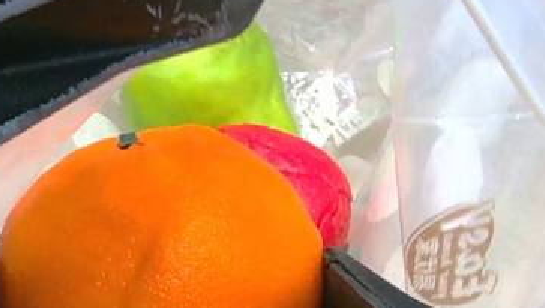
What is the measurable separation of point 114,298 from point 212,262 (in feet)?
0.06

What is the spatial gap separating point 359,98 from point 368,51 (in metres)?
0.03

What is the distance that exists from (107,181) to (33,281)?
0.02 m

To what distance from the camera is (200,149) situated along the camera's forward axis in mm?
129

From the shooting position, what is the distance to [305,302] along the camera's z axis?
0.424 ft

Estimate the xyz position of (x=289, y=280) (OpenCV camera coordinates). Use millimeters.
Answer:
(3, 24, 125)

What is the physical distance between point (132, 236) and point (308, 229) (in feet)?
0.13

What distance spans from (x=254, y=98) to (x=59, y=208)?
0.16m

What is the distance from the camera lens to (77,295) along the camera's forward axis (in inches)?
4.39

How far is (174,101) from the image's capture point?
0.862ft

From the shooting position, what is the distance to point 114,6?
9.3 cm

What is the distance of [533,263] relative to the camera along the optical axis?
0.29m

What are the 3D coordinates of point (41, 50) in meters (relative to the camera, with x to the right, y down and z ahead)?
(-0.034, -0.015, 0.091)

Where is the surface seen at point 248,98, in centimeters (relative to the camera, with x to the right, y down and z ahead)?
(-1.1, -2.3, 26.9)

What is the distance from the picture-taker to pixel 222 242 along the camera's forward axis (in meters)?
0.12

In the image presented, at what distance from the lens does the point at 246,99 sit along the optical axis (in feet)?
0.88

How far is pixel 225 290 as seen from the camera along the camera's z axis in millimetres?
115
